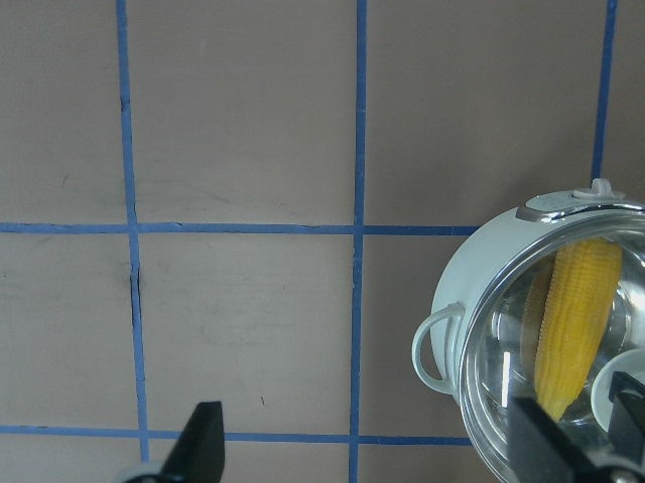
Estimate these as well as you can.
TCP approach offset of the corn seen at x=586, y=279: 0.237 metres
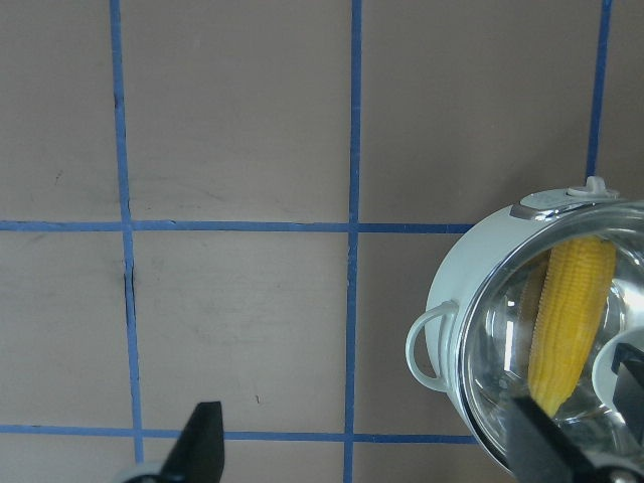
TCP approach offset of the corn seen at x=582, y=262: 0.237 metres
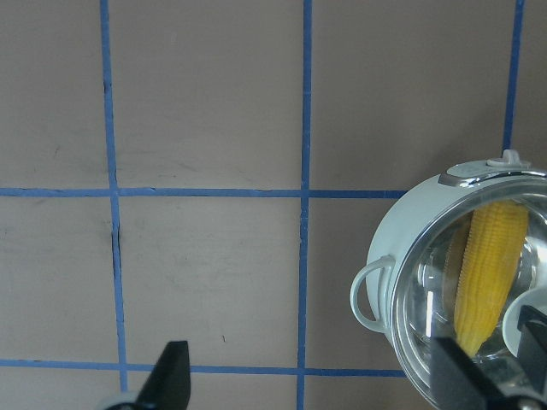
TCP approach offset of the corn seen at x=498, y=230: 0.236 metres
